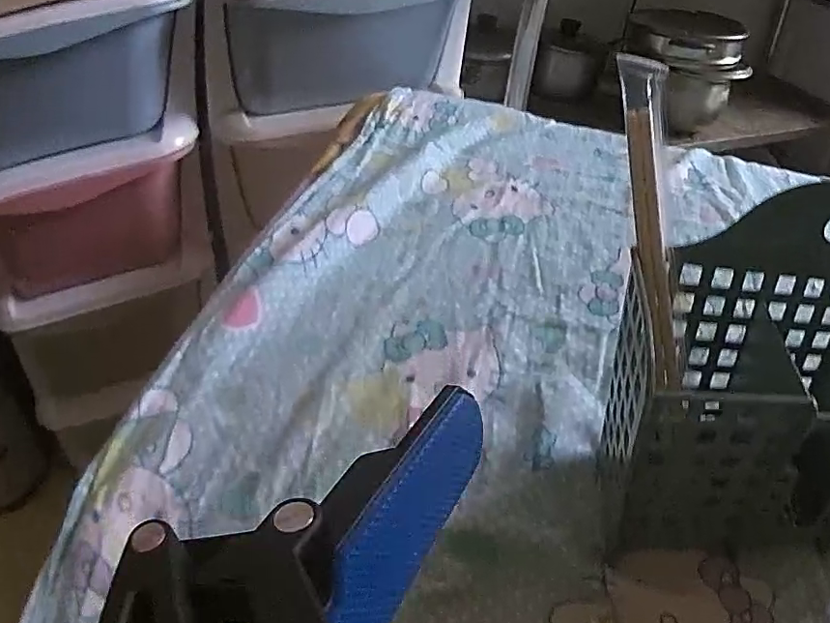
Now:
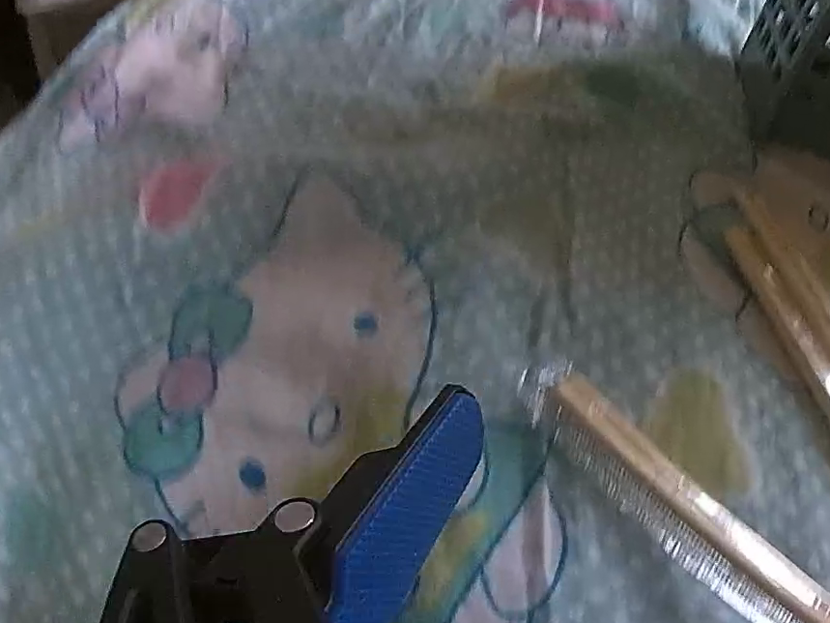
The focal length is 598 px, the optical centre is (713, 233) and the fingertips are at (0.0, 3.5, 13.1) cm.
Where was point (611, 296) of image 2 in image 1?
out of view
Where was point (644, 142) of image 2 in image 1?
[508, 591]
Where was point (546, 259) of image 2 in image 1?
out of view
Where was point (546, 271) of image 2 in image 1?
out of view
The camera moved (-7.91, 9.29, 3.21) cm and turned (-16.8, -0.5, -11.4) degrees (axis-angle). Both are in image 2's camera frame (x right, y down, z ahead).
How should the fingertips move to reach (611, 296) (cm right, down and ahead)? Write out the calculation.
Same point in image 1: out of view, so can't triangulate
Depth ~ 15.6 cm
Right of the camera = (x - centre x) * depth / focal length = (611 - 713) * 15.6 / 598 = -2.7 cm
Down from the camera = (y - centre y) * depth / focal length = (296 - 233) * 15.6 / 598 = 1.6 cm
Offset = (right, down, depth) - fingertips = (-2.7, 1.6, 15.6) - (0.0, 3.5, 13.1) = (-2.7, -1.9, 2.5) cm
Is that point where the fingertips would close? no
